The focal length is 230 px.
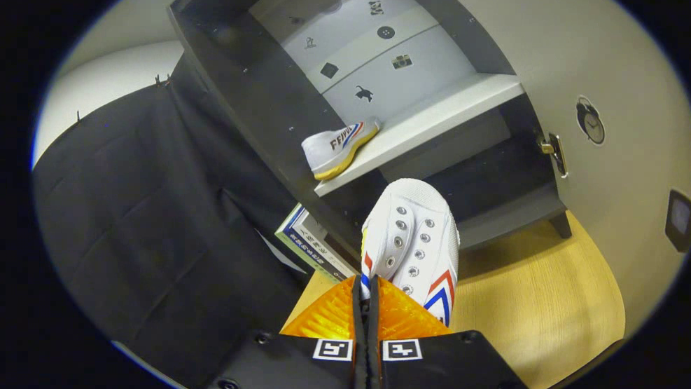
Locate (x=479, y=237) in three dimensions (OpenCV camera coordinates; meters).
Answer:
(0.183, 0.072, 0.275)

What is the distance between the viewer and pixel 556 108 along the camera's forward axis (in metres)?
0.122

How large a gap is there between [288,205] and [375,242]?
0.682 meters

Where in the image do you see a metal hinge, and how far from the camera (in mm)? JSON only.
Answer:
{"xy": [552, 149], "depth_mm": 172}

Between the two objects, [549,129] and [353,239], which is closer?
[549,129]

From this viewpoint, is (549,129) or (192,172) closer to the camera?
(549,129)

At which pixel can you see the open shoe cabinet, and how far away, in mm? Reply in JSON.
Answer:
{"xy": [252, 86], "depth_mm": 315}

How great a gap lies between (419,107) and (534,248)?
1.165ft

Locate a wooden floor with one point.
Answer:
(546,303)

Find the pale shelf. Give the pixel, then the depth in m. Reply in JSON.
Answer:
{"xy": [434, 118], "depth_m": 0.252}

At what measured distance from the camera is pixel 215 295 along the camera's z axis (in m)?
0.661

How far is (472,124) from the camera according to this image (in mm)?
425

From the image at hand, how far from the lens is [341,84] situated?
0.462m

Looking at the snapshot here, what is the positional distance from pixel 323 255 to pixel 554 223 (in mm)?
426

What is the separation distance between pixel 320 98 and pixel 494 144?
0.413 meters

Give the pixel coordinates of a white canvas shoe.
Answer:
[413, 240]

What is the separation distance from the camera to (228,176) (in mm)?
799

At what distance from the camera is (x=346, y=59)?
0.426 metres

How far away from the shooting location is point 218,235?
0.745m

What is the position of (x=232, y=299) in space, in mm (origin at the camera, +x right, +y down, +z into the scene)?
(-426, 441, 688)

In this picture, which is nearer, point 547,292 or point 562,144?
point 562,144

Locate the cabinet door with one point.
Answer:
[616,65]

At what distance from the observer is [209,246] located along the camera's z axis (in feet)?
2.361
